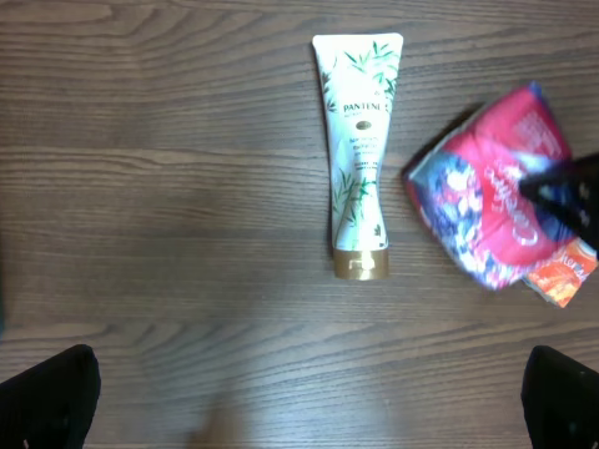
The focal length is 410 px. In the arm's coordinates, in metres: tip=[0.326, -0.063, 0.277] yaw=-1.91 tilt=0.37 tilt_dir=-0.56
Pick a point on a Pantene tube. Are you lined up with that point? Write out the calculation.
Pantene tube: pixel (358, 57)
Going straight down, the gripper lands at: (274, 233)
Offset right in the image ~ 0.070 m
Offset up in the image ~ 0.153 m
Image right, in the arm's axes = (cos(yaw), sin(yaw)) = (cos(-1.91), sin(-1.91)) = (-0.333, -0.943)
Image up, in the arm's axes = (-sin(yaw), cos(yaw)) = (0.943, -0.333)
Move = offset right * image right + offset up * image up = 0.070 * (-0.333, -0.943) + 0.153 * (0.943, -0.333) = (0.121, -0.117) m
Target = tip + move = (0.326, -0.063) + (0.121, -0.117) = (0.447, -0.180) m
Length of the move = sqrt(0.121**2 + (-0.117)**2) = 0.168 m
Lined up (within 0.02 m)? 0.168 >= 0.02, so no
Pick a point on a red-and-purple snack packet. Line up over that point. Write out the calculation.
Red-and-purple snack packet: pixel (499, 236)
Going straight down, the gripper lands at: (274, 233)
Offset right in the image ~ 0.181 m
Offset up in the image ~ 0.004 m
Image right, in the arm's axes = (cos(yaw), sin(yaw)) = (cos(-1.91), sin(-1.91)) = (-0.333, -0.943)
Image up, in the arm's axes = (-sin(yaw), cos(yaw)) = (0.943, -0.333)
Move = offset right * image right + offset up * image up = 0.181 * (-0.333, -0.943) + 0.004 * (0.943, -0.333) = (-0.057, -0.172) m
Target = tip + move = (0.326, -0.063) + (-0.057, -0.172) = (0.269, -0.235) m
Length of the move = sqrt((-0.057)**2 + (-0.172)**2) = 0.181 m
Lined up already (within 0.02 m)? 0.181 >= 0.02, so no
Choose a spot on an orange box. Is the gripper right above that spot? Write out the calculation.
Orange box: pixel (558, 278)
Going straight down, the gripper lands at: (274, 233)
Offset right in the image ~ 0.252 m
Offset up in the image ~ -0.036 m
Image right, in the arm's axes = (cos(yaw), sin(yaw)) = (cos(-1.91), sin(-1.91)) = (-0.333, -0.943)
Image up, in the arm's axes = (-sin(yaw), cos(yaw)) = (0.943, -0.333)
Move = offset right * image right + offset up * image up = 0.252 * (-0.333, -0.943) + (-0.036) * (0.943, -0.333) = (-0.118, -0.226) m
Target = tip + move = (0.326, -0.063) + (-0.118, -0.226) = (0.208, -0.289) m
Length of the move = sqrt((-0.118)**2 + (-0.226)**2) = 0.255 m
Lined up (within 0.02 m)? 0.255 >= 0.02, so no
